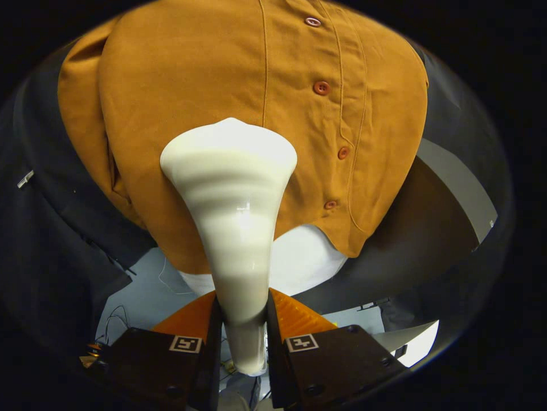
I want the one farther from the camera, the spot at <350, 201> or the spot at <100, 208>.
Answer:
the spot at <100, 208>
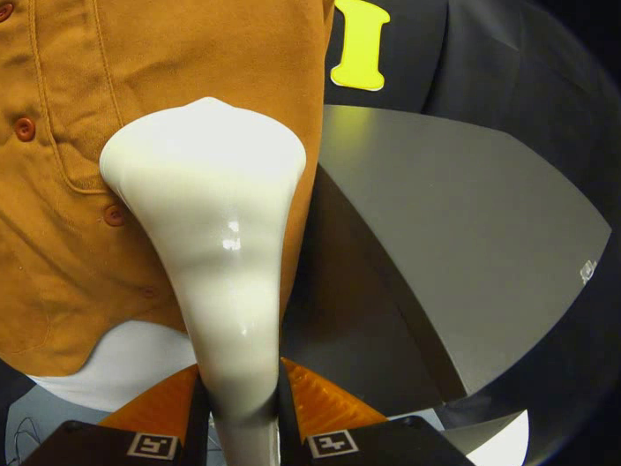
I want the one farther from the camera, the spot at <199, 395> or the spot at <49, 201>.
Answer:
the spot at <49, 201>
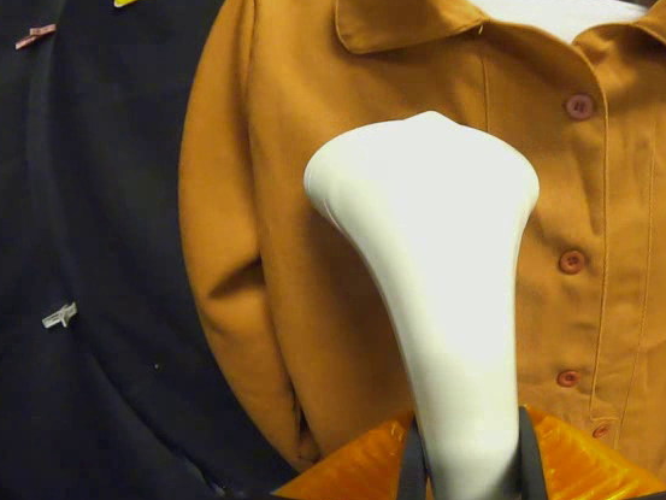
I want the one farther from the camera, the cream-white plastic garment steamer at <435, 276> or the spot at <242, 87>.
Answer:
the spot at <242, 87>
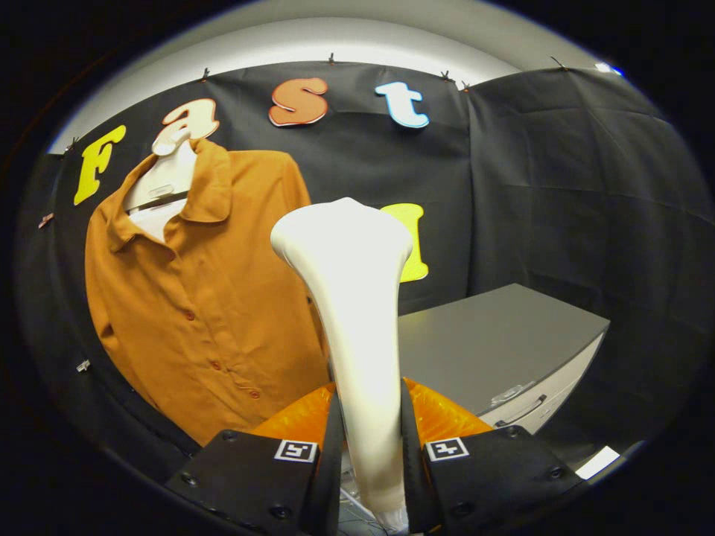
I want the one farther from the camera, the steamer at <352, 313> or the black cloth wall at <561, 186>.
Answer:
the black cloth wall
